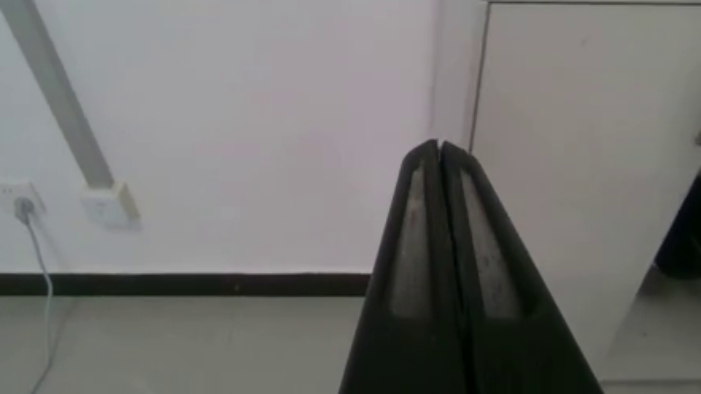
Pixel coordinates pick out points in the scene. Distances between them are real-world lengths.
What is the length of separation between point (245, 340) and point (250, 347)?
0.018 metres

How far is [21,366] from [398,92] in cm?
88.2

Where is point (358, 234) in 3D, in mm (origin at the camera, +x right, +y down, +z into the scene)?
(15, 69, 976)

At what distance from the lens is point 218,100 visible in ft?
2.622

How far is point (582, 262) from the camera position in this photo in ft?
1.947

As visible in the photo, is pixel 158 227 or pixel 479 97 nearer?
pixel 479 97

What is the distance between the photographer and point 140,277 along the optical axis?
1.080 m

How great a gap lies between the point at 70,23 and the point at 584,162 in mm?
685

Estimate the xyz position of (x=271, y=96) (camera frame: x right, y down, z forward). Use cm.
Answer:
(-11.8, -15.1, 78.8)

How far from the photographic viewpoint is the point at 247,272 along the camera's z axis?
1.060m

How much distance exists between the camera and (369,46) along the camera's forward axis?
2.369 feet

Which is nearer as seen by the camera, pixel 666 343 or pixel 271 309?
pixel 666 343

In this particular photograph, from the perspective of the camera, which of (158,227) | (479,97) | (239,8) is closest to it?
(479,97)

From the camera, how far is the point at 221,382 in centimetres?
98.7

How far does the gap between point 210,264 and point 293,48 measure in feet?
1.650

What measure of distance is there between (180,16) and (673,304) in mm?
922

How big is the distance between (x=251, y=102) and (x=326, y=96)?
0.373ft

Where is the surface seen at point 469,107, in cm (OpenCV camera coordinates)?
(10.3, -7.8, 44.5)

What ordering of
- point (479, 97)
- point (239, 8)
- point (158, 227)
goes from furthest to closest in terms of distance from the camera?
point (158, 227)
point (239, 8)
point (479, 97)

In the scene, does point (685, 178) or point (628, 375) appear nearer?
point (685, 178)

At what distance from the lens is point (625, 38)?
0.402 metres

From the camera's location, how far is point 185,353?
103.3cm

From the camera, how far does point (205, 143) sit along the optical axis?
85.6 centimetres
